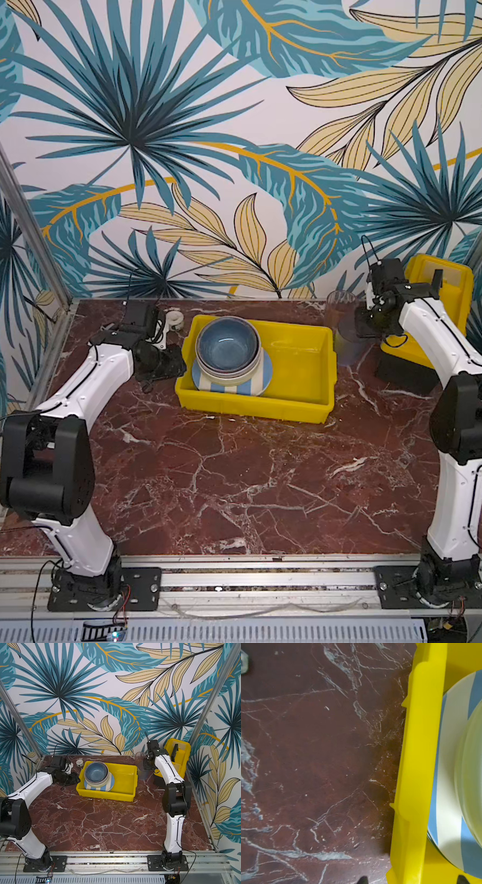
Query: How far does the spot at pixel (311, 762) lie from the point of view of this shot, in meters?
Result: 0.203m
Query: please estimate depth for the spot at pixel (243, 686)
[meters]
Result: 0.203m
Query: am i right that the spot at pixel (326, 678) is further from camera than the spot at pixel (421, 726)
Return a boolean.
Result: true
